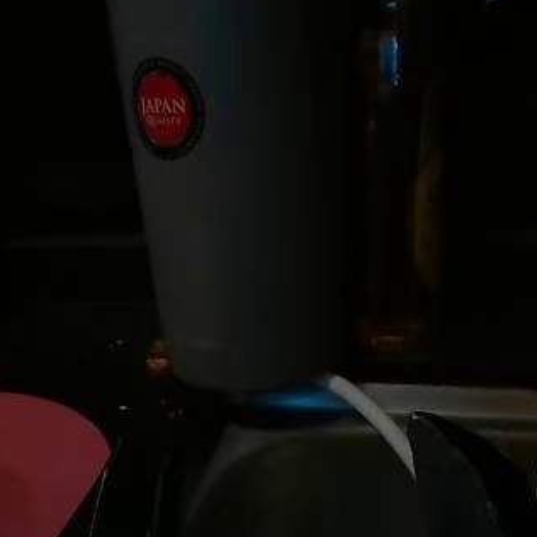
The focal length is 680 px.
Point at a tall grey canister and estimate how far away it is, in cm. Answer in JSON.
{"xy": [228, 19], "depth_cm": 30.7}
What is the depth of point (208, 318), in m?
0.373
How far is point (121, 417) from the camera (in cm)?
37.3
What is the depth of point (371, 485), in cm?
39.5
